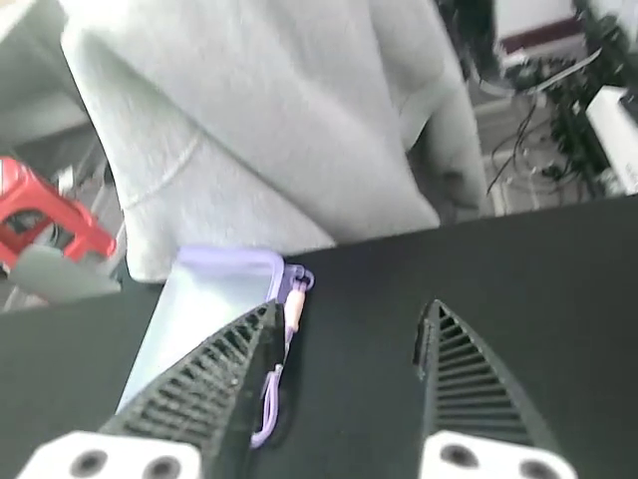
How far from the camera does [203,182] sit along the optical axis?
358 mm

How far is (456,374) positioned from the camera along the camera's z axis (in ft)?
0.327

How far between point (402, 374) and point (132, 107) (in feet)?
0.886

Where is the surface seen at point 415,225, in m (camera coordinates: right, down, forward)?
(0.105, -0.010, 0.467)

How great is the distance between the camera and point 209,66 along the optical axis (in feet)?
1.014

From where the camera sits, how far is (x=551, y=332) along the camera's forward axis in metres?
0.307

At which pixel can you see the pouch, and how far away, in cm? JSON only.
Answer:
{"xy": [199, 319], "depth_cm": 42.7}

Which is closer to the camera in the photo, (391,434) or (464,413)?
(464,413)

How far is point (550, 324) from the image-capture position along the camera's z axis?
31.0 centimetres

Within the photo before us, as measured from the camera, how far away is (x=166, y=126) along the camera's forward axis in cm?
32.6

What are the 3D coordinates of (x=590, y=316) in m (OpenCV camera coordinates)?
(0.185, 0.055, 0.302)

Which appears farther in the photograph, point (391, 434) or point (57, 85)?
point (57, 85)

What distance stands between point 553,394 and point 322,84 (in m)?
0.277

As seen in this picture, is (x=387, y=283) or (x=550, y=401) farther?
(x=387, y=283)

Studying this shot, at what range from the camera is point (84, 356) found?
47.6 centimetres

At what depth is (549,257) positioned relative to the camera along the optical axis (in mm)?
335

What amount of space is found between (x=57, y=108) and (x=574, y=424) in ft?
8.873

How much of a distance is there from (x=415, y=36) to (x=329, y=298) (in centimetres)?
26.6
